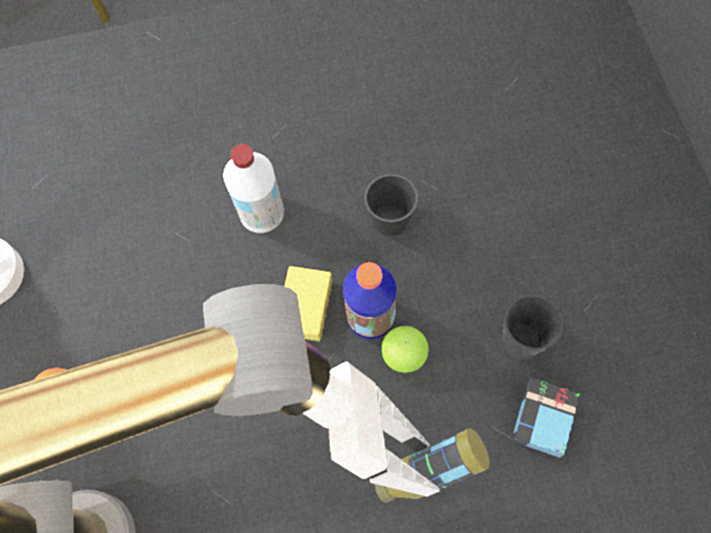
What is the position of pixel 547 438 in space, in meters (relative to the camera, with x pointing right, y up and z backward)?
(0.252, -0.225, -0.975)

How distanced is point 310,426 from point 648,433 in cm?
45.7

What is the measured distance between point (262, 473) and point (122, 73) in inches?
27.75

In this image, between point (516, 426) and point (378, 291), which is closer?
point (378, 291)

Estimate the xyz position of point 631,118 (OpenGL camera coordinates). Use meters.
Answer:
(0.438, 0.235, -1.180)

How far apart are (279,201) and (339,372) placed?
361mm

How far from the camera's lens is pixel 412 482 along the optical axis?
827mm

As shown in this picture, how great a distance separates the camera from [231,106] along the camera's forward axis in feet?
3.98

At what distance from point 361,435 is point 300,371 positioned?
13.1cm

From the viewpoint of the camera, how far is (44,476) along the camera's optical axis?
1.00 metres

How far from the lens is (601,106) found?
1.19 meters

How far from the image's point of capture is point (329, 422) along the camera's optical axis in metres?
0.76

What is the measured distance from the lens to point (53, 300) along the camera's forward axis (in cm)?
109.9

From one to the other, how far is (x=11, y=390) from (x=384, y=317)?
0.50 meters

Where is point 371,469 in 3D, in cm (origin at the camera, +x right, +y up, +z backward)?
(1.7, -21.2, -77.5)

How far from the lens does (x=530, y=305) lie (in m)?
1.01

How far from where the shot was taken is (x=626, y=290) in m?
1.08

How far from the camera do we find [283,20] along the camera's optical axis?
1.27 m

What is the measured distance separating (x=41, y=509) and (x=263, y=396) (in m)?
0.31
